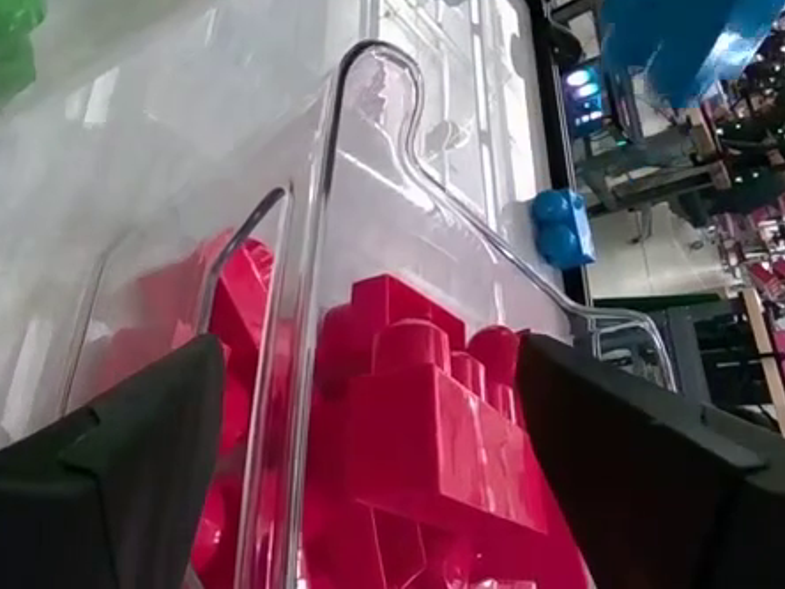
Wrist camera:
Question: More than 2 centimeters wide: is that true of the small blue plastic toy brick at (563, 236)? Write 1 for yes and 0 for no.
Answer: 1

Question: If you measured the small blue plastic toy brick at (563, 236) with a tape, what would you get along its longest side (centimetres)?
Answer: Approximately 7.0 centimeters

Question: Report the depth value at the small blue plastic toy brick at (563, 236). Give it in centimetres.
Answer: Approximately 49.2 centimeters

